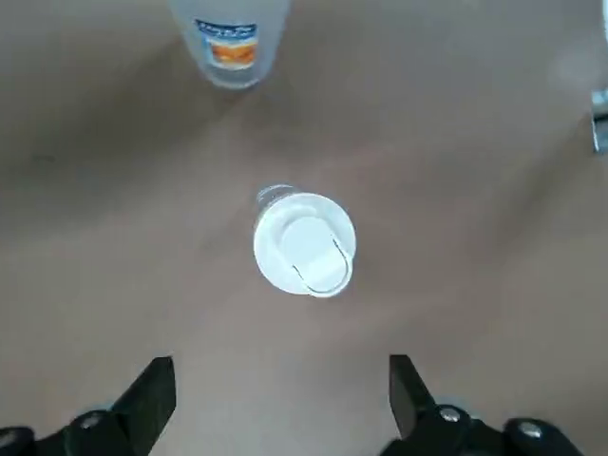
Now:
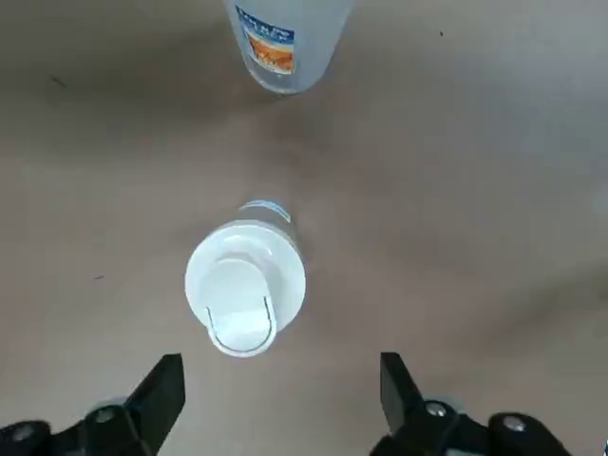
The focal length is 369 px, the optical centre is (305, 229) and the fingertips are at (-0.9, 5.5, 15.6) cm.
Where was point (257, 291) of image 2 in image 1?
[326, 236]
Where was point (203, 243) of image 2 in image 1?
[260, 225]
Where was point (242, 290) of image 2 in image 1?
[314, 240]
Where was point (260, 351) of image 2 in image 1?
[343, 286]
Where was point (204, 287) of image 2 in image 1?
[284, 251]
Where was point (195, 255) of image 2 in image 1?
[257, 236]
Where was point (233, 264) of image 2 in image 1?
[298, 224]
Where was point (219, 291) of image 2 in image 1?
[297, 248]
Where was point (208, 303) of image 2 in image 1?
[292, 262]
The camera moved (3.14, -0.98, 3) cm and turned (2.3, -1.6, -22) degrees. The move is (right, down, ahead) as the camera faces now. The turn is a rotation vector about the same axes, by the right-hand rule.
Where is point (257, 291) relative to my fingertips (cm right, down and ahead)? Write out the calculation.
Match in image 1: (326, 236)
Lens distortion: small
Corrected for the turn = (326, 236) rotated by (-2.3, 1.6, 22) degrees = (329, 260)
Disparity in x = 329 - 257 = 72 px
Pixels from centre = 329 - 305 = 24 px
Depth = (focal length * move right - pixels from centre * move ahead) / disparity = (369 * 3.14 - 24 * 3) / 72 = (1158.66 - 72) / 72 = 1086.66 / 72 = 15.1 cm
Right of the camera = (x - centre x) * depth / focal length = (257 - 305) * 15.1 / 369 = -2.0 cm
Down from the camera = (y - centre y) * depth / focal length = (291 - 229) * 15.1 / 369 = 2.5 cm
Offset = (right, down, depth) - fingertips = (-2.0, 2.5, 15.1) - (-0.9, 5.5, 15.6) = (-1.1, -3.0, -0.5) cm
Between the fingers? no
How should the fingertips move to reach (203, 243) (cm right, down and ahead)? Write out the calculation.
Match in image 1: (260, 225)
Lens distortion: small
Corrected for the turn = (260, 225) rotated by (-2.3, 1.6, 22) degrees = (272, 225)
Disparity in x = 272 - 203 = 69 px
Pixels from centre = 272 - 305 = -33 px
Depth = (focal length * move right - pixels from centre * move ahead) / disparity = (369 * 3.14 - (-33) * 3) / 69 = (1158.66 - (-99)) / 69 = 1257.66 / 69 = 18.2 cm
Right of the camera = (x - centre x) * depth / focal length = (203 - 305) * 18.2 / 369 = -5.0 cm
Down from the camera = (y - centre y) * depth / focal length = (243 - 229) * 18.2 / 369 = 0.7 cm
Offset = (right, down, depth) - fingertips = (-5.0, 0.7, 18.2) - (-0.9, 5.5, 15.6) = (-4.1, -4.8, 2.6) cm
Between the fingers? no
